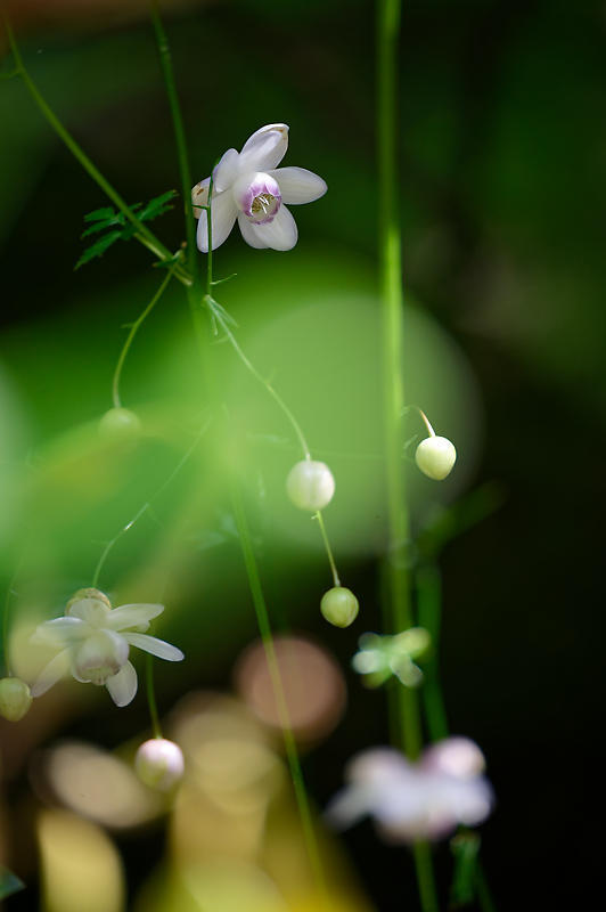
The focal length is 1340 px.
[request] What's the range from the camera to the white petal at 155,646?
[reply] ~10 inches.
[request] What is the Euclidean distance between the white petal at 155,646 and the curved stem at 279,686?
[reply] ~1 inch.
